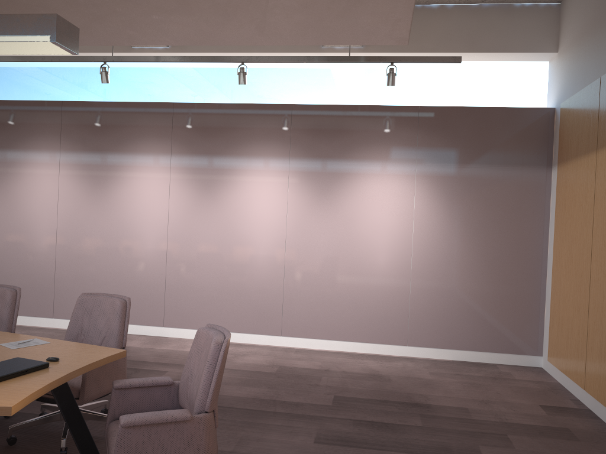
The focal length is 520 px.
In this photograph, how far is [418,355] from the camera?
20.8ft

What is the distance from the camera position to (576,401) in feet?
16.2

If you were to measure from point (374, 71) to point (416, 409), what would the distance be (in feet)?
13.8

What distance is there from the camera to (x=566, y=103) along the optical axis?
18.8 ft

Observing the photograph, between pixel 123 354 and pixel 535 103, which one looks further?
pixel 535 103

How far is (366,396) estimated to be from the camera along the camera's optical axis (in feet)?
15.7

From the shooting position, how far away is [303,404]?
4.54 meters

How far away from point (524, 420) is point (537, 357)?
1.99m

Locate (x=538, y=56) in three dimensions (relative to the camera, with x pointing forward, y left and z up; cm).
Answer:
(627, -281, 204)

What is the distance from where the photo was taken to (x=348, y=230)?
21.2ft

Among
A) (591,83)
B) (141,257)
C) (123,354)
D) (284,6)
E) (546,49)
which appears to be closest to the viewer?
(123,354)

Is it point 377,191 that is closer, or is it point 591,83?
point 591,83

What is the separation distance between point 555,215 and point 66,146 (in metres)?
6.16

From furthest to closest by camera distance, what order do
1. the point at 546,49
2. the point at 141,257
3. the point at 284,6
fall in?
1. the point at 141,257
2. the point at 546,49
3. the point at 284,6

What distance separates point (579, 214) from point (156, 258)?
16.2 feet

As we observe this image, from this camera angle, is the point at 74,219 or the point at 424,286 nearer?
the point at 424,286

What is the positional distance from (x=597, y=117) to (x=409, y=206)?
7.22 ft

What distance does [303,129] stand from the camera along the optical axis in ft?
21.4

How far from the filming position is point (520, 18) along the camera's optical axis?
20.3 ft

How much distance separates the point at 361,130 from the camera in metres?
6.44

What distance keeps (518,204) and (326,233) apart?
7.52ft

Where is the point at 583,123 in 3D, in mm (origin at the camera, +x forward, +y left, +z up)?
(5202, -2783, 1024)

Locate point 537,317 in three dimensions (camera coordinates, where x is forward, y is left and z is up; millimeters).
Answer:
(6146, -2748, -1064)
